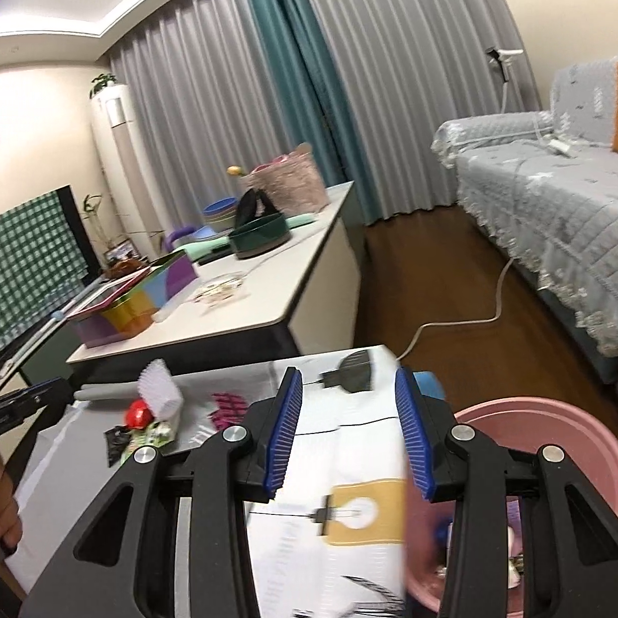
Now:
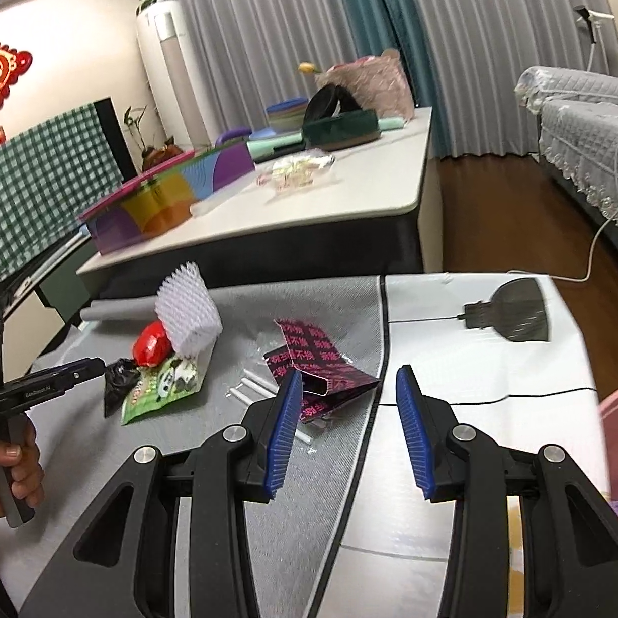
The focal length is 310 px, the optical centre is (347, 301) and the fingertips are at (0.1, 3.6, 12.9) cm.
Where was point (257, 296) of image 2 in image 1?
[202, 379]
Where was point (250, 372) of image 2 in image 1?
[203, 426]
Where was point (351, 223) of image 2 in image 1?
[252, 330]
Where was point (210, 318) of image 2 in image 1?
[175, 394]
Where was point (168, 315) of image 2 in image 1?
[147, 394]
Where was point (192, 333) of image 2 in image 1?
[165, 405]
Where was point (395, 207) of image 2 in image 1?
[271, 320]
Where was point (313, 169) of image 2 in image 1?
[229, 289]
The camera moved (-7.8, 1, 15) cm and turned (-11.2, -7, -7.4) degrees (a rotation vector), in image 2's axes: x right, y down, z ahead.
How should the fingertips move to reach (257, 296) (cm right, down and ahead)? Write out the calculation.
Same point in image 1: (202, 379)
Lens distortion: too large to triangulate
Estimated depth ≈ 26.2 cm
Right of the camera ≈ -7.9 cm
Down from the camera ≈ -0.4 cm
From the fingertips = (right, down, depth) - fingertips = (-7.9, -0.4, 26.2) - (0.1, 3.6, 12.9) = (-8.0, -4.0, 13.3) cm
Between the fingers? no
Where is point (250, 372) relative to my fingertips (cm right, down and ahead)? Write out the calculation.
Same point in image 1: (203, 426)
Lens distortion: too large to triangulate
Estimated depth ≈ 25.1 cm
Right of the camera ≈ -8.3 cm
Down from the camera ≈ 6.1 cm
From the fingertips = (right, down, depth) - fingertips = (-8.3, 6.1, 25.1) - (0.1, 3.6, 12.9) = (-8.4, 2.5, 12.2) cm
Between the fingers? no
